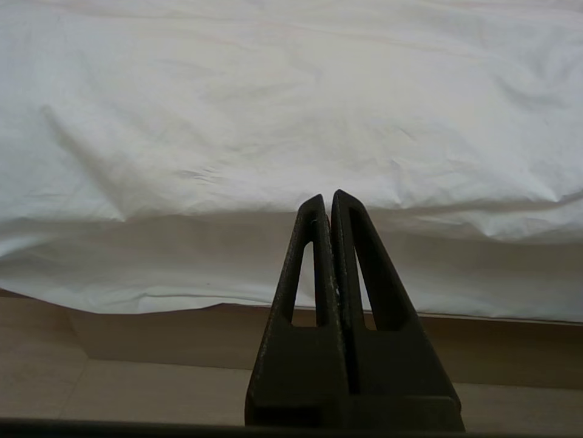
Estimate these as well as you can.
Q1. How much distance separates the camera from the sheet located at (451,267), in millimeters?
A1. 530 millimeters

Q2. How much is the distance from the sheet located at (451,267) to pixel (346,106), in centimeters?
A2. 26.8 centimeters

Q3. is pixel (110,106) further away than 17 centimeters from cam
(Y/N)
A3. Y

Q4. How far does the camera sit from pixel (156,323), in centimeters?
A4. 75.3 centimeters

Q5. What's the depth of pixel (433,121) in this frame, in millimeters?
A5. 395 millimeters

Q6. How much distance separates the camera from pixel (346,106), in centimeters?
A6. 40.9 centimeters

